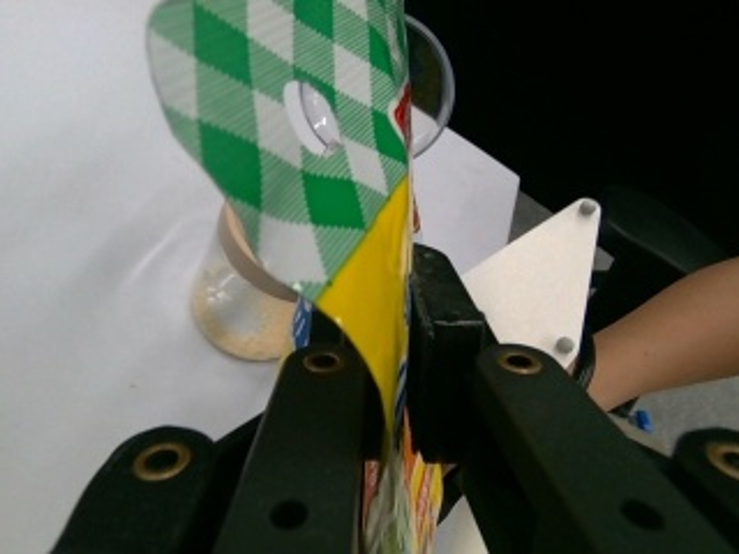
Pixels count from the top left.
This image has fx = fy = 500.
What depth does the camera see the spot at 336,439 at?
6.1 cm

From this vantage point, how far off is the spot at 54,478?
23.1 cm

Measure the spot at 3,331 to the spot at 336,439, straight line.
27.0 cm

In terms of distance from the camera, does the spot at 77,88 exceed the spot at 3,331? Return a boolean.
true

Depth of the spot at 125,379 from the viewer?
26.9 cm

